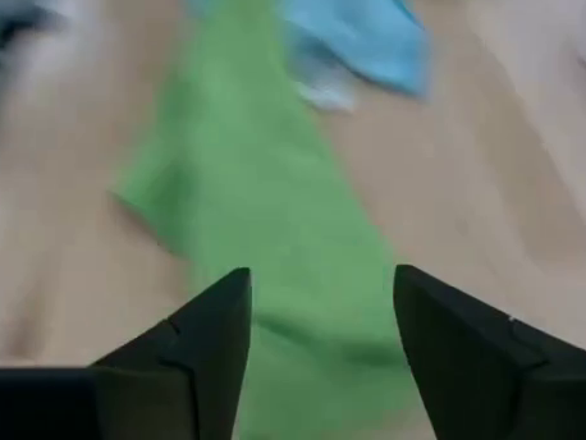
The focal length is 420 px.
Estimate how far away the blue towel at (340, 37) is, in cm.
37.2
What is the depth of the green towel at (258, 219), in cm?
26.8
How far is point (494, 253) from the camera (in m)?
0.242
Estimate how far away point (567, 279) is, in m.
0.232
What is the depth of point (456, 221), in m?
0.256
